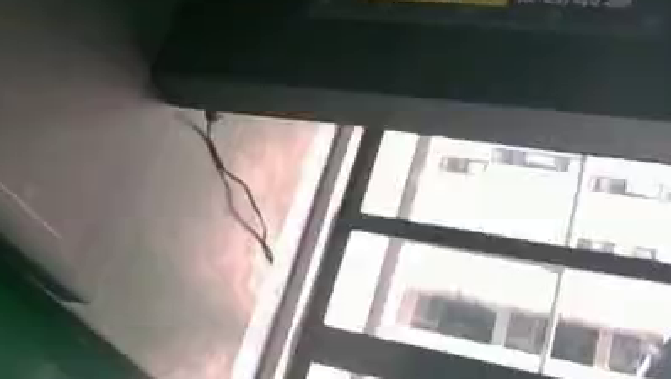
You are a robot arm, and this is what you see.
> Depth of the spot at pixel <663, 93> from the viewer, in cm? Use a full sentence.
From where the picture was taken, the spot at pixel <663, 93> is about 39.3 cm away.
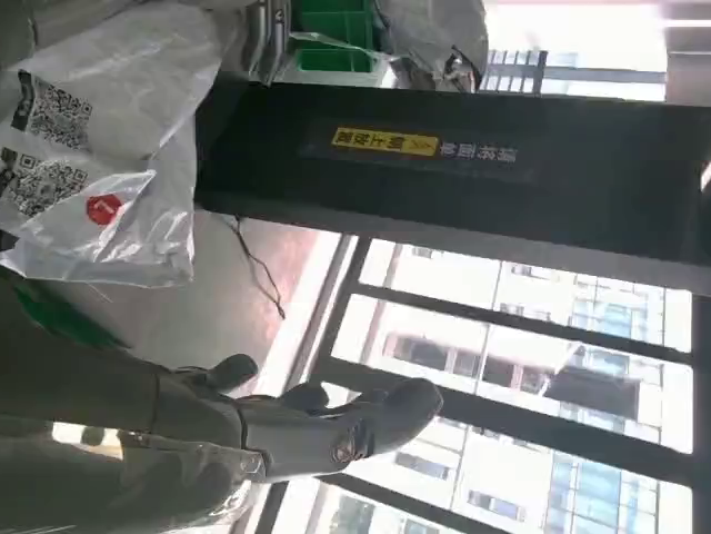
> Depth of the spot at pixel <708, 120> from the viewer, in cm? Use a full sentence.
From where the picture was taken, the spot at pixel <708, 120> is about 37.2 cm away.
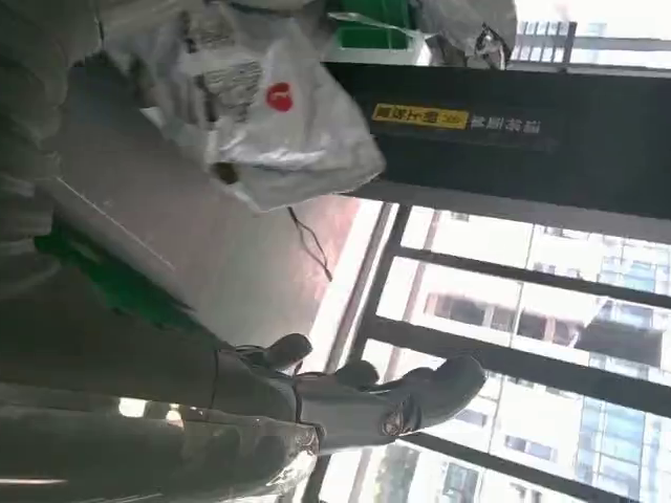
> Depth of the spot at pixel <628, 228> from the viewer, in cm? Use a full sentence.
From where the picture was taken, the spot at pixel <628, 228> is about 33.7 cm away.
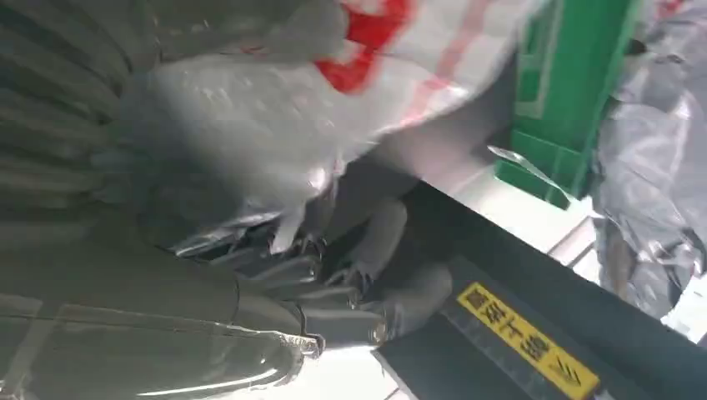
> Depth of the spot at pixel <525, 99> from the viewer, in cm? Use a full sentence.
From where the picture was taken, the spot at pixel <525, 99> is about 38.4 cm away.
